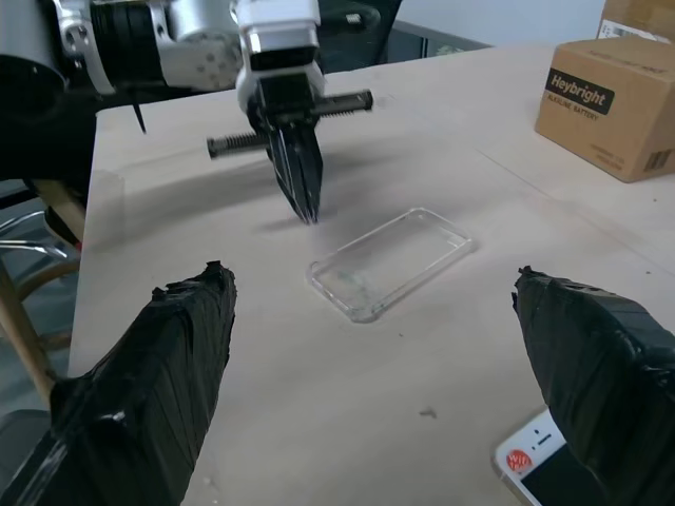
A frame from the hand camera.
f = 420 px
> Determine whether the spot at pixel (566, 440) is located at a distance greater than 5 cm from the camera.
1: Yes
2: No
1
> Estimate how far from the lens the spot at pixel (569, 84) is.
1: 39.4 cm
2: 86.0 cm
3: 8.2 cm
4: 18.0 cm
1
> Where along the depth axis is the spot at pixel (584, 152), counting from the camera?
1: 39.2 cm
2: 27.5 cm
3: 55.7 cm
1
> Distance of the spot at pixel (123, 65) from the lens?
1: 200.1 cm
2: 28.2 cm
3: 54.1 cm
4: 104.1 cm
2
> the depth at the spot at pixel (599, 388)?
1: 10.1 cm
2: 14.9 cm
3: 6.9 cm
3
